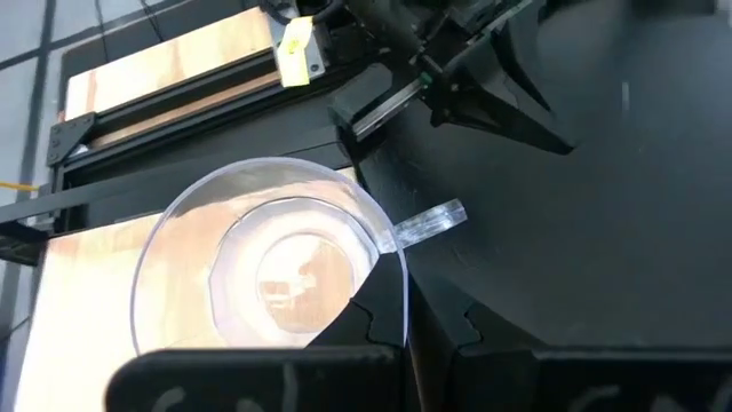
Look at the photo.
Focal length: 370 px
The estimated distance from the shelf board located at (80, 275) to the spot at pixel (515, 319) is 0.302 m.
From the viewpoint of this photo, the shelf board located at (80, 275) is 0.215 m away.
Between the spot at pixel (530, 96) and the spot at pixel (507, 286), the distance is 0.167 m.
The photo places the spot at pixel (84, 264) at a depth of 0.217 m.
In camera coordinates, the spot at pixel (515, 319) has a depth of 0.296 m.
